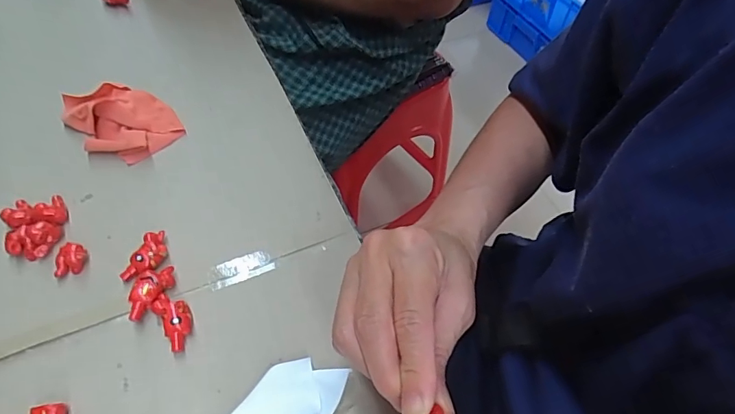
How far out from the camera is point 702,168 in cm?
19.6

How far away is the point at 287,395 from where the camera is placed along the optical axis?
0.267m

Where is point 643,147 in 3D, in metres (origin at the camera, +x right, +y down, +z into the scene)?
(0.136, -0.030, 0.227)

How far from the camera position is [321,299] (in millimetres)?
315

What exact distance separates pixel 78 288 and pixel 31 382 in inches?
2.33

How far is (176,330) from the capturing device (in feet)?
0.930

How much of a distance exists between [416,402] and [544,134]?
255 mm

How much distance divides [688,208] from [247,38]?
0.458 m

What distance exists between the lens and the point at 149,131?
0.366 m

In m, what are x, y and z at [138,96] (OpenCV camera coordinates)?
(-0.184, -0.089, 0.371)

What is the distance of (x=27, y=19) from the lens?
45.2cm

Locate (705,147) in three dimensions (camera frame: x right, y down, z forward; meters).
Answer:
(0.144, -0.025, 0.196)

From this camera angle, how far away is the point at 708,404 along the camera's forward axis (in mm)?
206

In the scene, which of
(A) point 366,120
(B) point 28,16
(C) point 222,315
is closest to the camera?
(C) point 222,315

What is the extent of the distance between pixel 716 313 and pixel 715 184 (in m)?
0.053

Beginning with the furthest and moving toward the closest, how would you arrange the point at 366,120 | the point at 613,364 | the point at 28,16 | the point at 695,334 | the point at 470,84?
the point at 470,84
the point at 366,120
the point at 28,16
the point at 613,364
the point at 695,334

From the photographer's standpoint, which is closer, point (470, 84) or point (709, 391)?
point (709, 391)

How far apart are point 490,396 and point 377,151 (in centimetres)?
48.3

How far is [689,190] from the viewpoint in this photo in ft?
0.658

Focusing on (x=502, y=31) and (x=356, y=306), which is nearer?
(x=356, y=306)

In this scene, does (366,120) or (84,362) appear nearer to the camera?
(84,362)

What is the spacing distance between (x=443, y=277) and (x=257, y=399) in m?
0.131

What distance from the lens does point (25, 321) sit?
0.947 ft
